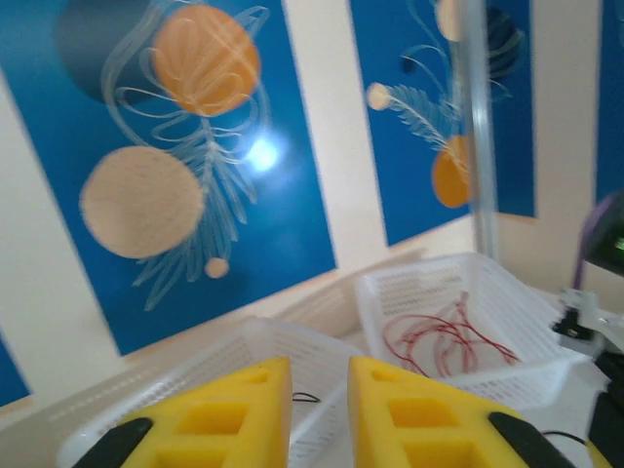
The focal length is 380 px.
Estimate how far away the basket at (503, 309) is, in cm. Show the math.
Physical size: about 38.2 cm
Edges: (358, 280), (576, 360)
Size in pixels = sqrt((576 - 358)^2 + (360 - 280)^2) = 232 px
Distance = focal length * physical size / size in pixels = 380 * 38.2 / 232 = 62.6 cm
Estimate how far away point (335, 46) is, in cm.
68.3
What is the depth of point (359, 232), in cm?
78.1
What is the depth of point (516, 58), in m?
0.742
